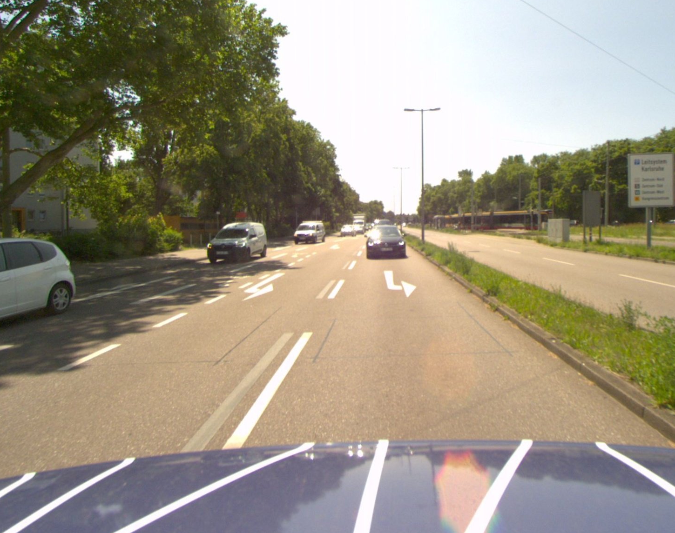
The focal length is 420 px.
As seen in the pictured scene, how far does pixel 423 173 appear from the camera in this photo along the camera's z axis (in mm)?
26095

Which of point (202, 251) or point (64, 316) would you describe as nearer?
point (64, 316)

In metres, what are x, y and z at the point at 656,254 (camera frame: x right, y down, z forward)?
(13.16, -0.48, 16.07)

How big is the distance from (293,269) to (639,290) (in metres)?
11.4

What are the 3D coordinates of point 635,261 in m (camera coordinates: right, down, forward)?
(12.34, -0.20, 16.24)

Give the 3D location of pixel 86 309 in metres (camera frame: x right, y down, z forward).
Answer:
(-5.40, 0.88, 10.10)

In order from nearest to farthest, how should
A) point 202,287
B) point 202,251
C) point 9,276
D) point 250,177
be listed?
point 9,276
point 202,287
point 202,251
point 250,177

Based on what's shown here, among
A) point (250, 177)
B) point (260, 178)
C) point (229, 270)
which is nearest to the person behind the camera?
point (229, 270)

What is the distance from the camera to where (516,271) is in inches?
528

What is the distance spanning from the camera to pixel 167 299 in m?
11.0

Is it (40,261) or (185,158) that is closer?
(40,261)

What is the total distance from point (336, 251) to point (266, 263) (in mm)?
6597

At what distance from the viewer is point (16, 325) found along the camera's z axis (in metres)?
8.70

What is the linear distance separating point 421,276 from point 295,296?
430 centimetres

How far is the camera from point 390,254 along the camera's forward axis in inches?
721

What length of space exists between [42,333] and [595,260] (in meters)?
18.3

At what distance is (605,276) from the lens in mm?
12149

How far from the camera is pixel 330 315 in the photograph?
8.09m

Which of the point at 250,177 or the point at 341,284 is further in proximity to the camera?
the point at 250,177

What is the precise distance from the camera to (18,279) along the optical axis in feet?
26.0

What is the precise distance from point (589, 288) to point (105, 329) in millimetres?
10413

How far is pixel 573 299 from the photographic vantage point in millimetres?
8551

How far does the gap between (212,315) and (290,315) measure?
5.04 feet
